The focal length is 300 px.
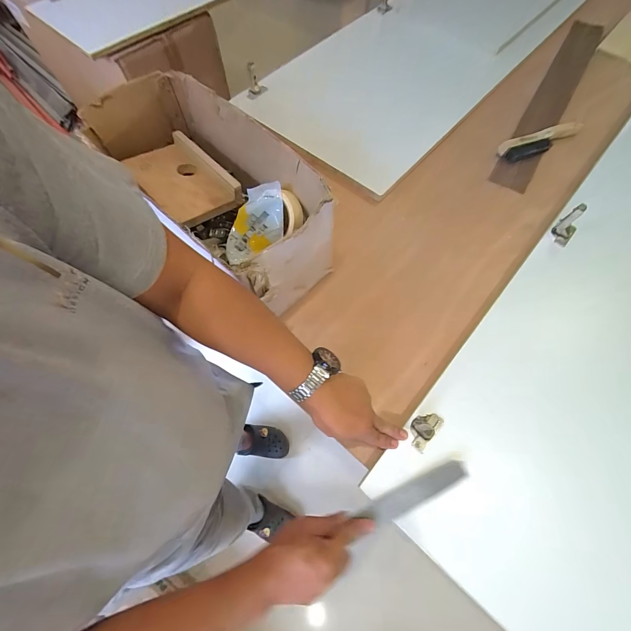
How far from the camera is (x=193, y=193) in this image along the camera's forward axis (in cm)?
55.0

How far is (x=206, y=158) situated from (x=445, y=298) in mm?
527

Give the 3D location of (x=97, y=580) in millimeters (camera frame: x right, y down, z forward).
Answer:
(-174, 211, 240)

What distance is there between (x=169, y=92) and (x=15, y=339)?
25.33 inches

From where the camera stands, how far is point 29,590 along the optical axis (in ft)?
0.591

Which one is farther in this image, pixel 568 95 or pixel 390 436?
pixel 568 95

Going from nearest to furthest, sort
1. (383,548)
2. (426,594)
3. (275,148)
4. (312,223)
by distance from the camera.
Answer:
(312,223), (275,148), (426,594), (383,548)

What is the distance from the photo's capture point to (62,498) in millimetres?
194

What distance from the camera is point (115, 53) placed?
1.123 m

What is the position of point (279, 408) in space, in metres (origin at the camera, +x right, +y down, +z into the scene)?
(-0.141, 0.363, 1.175)

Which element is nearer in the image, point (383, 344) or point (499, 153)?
point (383, 344)

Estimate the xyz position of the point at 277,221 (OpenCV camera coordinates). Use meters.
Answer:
(-0.066, -0.162, 0.520)

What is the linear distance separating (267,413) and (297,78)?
1097 millimetres

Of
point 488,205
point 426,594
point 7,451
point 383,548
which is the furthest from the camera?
point 383,548

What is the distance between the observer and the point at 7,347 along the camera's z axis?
160 millimetres

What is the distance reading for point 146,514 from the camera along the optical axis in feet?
0.829

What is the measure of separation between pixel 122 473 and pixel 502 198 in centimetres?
82.6

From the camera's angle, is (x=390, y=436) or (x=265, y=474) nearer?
(x=390, y=436)

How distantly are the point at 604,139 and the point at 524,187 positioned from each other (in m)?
0.316

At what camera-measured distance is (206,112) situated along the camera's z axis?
575 millimetres

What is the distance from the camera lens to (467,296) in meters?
0.563

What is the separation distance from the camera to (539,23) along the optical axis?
98.0cm

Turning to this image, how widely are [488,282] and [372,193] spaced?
30.4 centimetres
